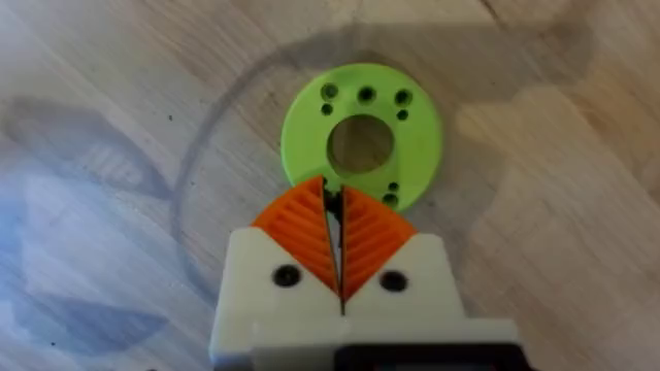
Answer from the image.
Which is closer to where the photo was taken from, point (620, 77) or point (563, 324)? Use a full sentence.
Of the two, point (620, 77) and point (563, 324), the one nearest the camera is point (620, 77).
How far is point (328, 52) from me, looking through this camera? Use a full sentence.
The camera depth at point (328, 52) is 21.0 cm.
How far are point (620, 77) and point (328, 52) from each other? Use a full sentence.
distance from point (620, 77) to point (328, 52) is roughly 16.2 cm
Let me know the depth of point (229, 136). Use a full sentence.
The camera depth at point (229, 136) is 22.7 cm.
What's the depth to point (217, 28)? Use a full sentence.
In this image, the depth of point (217, 28) is roughly 20.9 cm.
Distance of point (338, 85) from the lens? Use a full sentence.
Relative to the camera, point (338, 85) sits at a depth of 19.7 cm.
Work out how far point (430, 65) is from the camera's viewpoint. Use a full sentence.
The camera is separated from point (430, 65) by 21.0 cm.
